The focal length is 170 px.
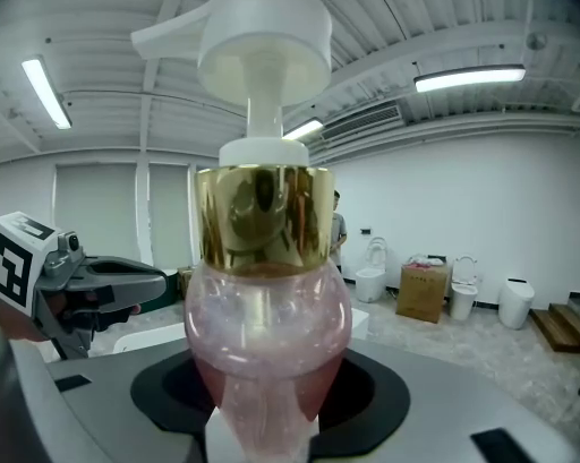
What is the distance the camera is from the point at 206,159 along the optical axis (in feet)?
10.206

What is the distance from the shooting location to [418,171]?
2298mm

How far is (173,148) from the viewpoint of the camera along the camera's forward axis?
2473 mm

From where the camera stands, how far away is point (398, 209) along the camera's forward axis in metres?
2.577

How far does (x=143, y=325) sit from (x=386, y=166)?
14.306 feet

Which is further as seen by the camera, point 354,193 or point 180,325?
point 354,193

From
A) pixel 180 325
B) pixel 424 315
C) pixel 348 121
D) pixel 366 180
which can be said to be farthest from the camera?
pixel 366 180

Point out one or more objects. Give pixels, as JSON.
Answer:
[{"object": "gold collar", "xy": [263, 216]}]

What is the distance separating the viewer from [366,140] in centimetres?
245.2

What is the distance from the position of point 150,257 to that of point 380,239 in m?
4.002

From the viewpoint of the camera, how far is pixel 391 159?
2588mm

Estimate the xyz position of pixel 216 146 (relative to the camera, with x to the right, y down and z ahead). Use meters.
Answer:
(-1.402, -1.696, 3.029)

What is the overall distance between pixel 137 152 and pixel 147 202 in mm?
920

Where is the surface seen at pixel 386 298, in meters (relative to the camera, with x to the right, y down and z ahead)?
(1.557, 1.032, 2.418)

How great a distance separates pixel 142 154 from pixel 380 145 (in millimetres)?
4101

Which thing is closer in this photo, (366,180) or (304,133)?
(304,133)

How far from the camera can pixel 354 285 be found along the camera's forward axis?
3.087 meters

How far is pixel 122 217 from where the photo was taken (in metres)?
2.146
